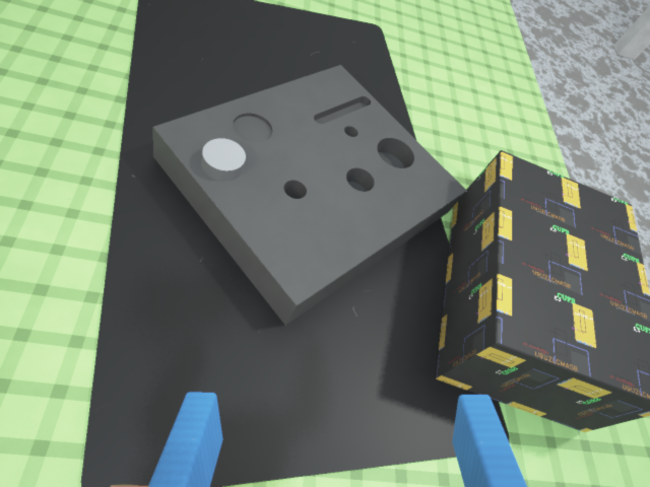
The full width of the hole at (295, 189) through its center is 0.8 inches.
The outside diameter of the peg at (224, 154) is 1.3 inches.
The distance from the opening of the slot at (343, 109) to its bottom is 0.3 inches.
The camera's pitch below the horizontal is 54°.
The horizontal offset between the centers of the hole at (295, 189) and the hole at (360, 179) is 2.5 inches.
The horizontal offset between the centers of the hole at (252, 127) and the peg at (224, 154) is 2.1 inches.
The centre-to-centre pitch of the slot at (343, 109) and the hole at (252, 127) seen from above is 3.9 inches.
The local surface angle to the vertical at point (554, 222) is 90°.
